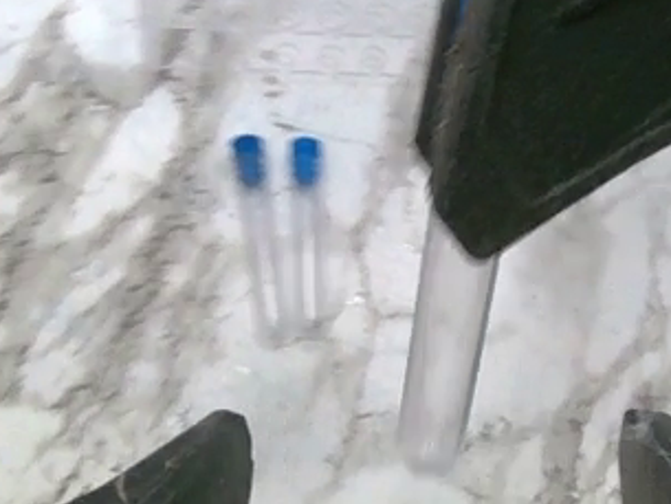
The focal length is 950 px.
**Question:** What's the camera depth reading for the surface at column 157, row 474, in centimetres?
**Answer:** around 11.7 cm

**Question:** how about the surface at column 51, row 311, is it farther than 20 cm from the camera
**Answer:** yes

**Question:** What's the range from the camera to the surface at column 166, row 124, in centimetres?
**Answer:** around 40.5 cm

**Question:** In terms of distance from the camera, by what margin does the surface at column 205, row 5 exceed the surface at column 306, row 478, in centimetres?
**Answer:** around 8.5 cm

